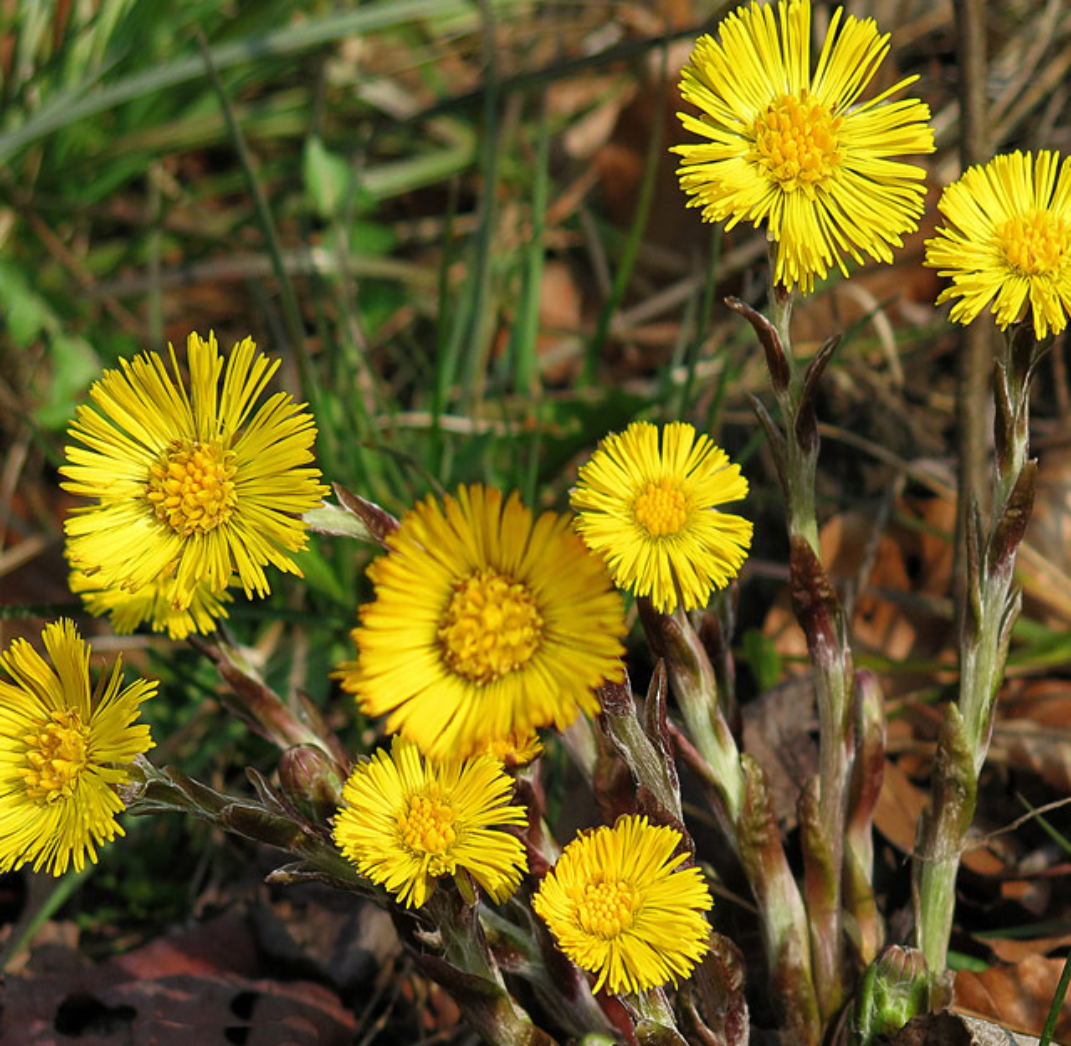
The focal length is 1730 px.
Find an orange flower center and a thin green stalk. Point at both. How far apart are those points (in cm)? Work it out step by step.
Orange flower center: at (489, 626), depth ≈ 15.6 cm
Thin green stalk: at (819, 635), depth ≈ 18.3 cm
Difference in the image plane ≈ 3.4 cm
Depth difference = 18.3 - 15.6 = 2.7 cm
Distance = sqrt(difference in the image plane^2 + depth difference^2) = sqrt(3.4^2 + 2.7^2) = 4.3 cm
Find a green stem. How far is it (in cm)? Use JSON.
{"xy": [979, 655], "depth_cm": 18.4}
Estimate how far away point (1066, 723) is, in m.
0.234
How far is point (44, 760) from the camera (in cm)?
16.3
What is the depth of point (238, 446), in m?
0.166
